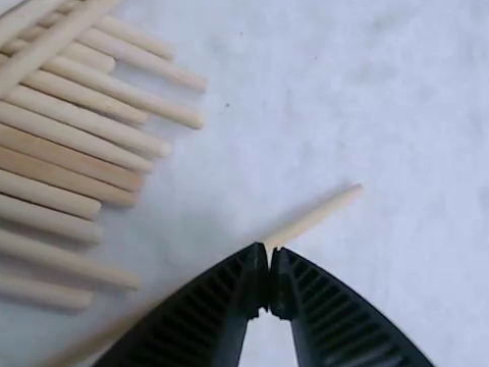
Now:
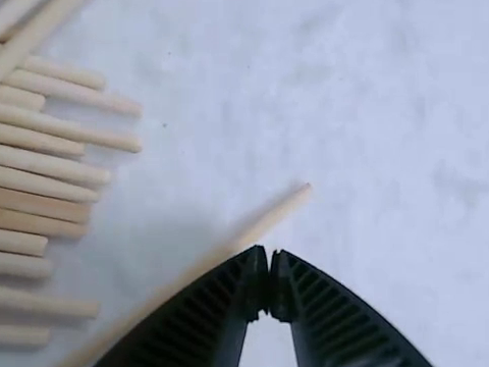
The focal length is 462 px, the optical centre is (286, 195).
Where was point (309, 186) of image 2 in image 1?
[359, 186]
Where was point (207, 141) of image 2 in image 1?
[265, 127]
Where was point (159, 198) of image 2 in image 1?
[212, 178]
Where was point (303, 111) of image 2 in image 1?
[362, 110]
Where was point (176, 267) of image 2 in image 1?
[220, 249]
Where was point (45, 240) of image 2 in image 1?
[98, 204]
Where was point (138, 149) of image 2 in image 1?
[198, 126]
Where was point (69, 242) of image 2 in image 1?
[120, 209]
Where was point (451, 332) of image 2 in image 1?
[476, 351]
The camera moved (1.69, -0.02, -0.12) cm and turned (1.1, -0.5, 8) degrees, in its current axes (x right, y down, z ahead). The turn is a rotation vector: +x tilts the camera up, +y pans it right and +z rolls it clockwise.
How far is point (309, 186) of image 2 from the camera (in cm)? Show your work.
Same point in image 1: (359, 186)
Lens distortion: small
Without the rotation = (359, 186) rotated by (-1.1, 0.5, -8) degrees = (362, 184)
Disparity in x = 362 - 309 = 53 px
Pixels from centre = 362 - 286 = 76 px
Depth = (focal length * move right - pixels from centre * move ahead) / disparity = (462 * 1.69 - 76 * (-0.12)) / 53 = (780.78 - (-9.12)) / 53 = 789.9 / 53 = 14.9 cm
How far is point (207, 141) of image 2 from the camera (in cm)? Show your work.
Same point in image 1: (265, 127)
Lens distortion: small
Without the rotation = (265, 127) rotated by (-1.1, 0.5, -8) degrees = (260, 139)
Disparity in x = 260 - 207 = 53 px
Pixels from centre = 260 - 286 = -26 px
Depth = (focal length * move right - pixels from centre * move ahead) / disparity = (462 * 1.69 - (-26) * (-0.12)) / 53 = (780.78 - 3.12) / 53 = 777.66 / 53 = 14.7 cm
